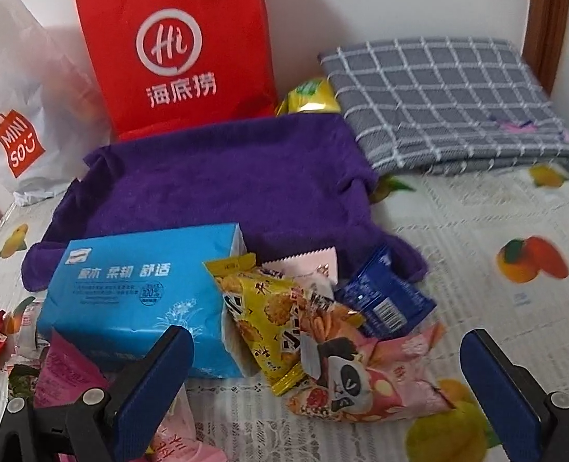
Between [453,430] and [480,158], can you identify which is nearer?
[453,430]

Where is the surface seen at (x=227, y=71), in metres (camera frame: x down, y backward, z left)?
(-0.189, -0.345, 0.073)

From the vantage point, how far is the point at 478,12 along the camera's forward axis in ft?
1.181

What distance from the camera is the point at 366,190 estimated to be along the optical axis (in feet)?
0.895

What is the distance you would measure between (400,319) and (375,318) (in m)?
0.016

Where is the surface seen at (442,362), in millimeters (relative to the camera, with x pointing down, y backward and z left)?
(86, -176, -100)

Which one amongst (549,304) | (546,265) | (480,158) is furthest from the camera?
(480,158)

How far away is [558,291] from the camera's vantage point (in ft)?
0.620

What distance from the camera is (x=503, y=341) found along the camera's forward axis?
174 millimetres

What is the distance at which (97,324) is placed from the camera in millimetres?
167

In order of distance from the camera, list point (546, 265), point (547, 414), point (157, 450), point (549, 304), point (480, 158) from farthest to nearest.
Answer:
point (480, 158) > point (546, 265) > point (549, 304) > point (157, 450) > point (547, 414)

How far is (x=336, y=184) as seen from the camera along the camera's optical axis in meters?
0.295

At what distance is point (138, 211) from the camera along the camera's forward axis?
0.333 m

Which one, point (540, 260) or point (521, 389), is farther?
point (540, 260)

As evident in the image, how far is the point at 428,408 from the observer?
0.135 meters

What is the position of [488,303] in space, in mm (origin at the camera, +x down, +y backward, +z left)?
(54, -198, -150)

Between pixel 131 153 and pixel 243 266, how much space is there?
31.4 centimetres

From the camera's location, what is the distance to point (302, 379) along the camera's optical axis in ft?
0.609

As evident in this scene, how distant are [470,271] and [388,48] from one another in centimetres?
33.8

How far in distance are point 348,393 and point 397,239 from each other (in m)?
0.131

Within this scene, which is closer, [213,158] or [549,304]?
[549,304]

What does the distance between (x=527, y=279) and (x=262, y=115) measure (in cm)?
34.8

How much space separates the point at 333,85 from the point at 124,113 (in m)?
0.282
